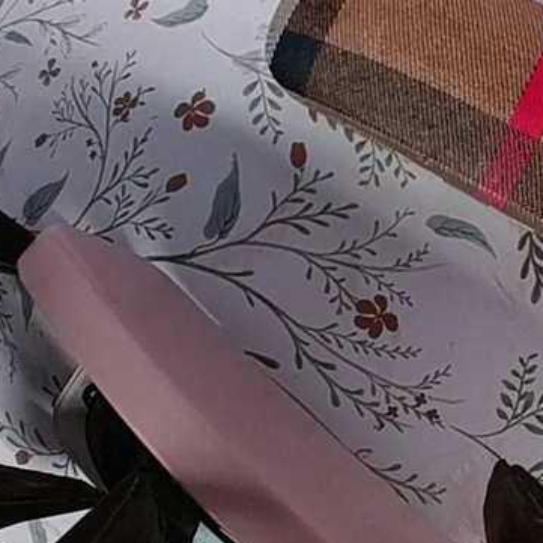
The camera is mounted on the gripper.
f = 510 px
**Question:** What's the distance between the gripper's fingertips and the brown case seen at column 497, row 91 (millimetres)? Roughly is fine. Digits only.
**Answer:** 109

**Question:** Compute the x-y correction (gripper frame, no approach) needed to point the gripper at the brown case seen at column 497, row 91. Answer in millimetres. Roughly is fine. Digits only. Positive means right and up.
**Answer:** (47, 68)

